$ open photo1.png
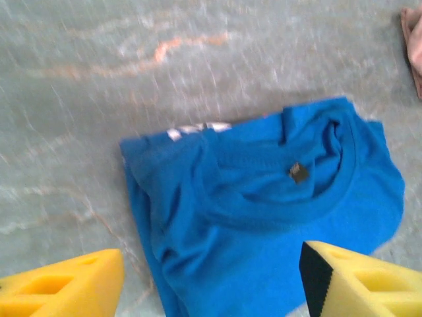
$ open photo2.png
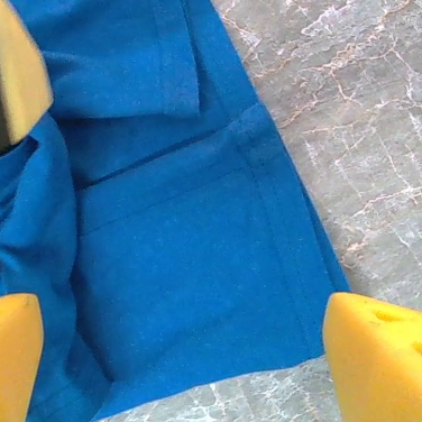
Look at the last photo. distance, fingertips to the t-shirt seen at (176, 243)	116 mm.
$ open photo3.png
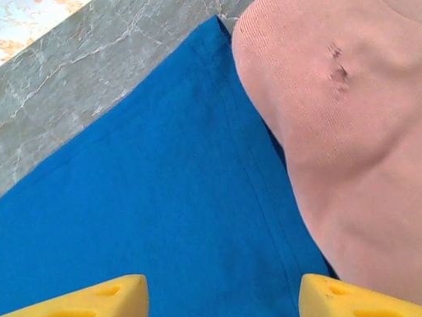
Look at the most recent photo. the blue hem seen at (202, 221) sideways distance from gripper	11 mm to the left.
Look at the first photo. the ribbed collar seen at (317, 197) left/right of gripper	Right.
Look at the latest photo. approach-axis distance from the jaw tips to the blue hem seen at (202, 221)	65 mm.
